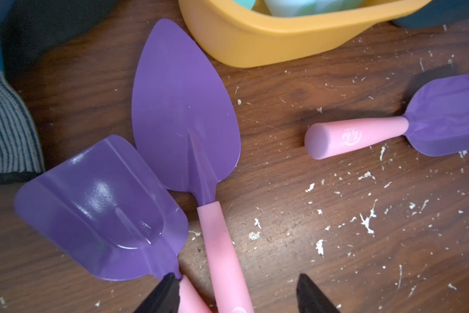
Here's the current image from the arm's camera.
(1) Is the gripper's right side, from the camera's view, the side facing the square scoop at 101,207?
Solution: No
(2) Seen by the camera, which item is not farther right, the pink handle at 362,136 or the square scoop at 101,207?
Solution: The square scoop
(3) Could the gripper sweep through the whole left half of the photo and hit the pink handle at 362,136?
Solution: No
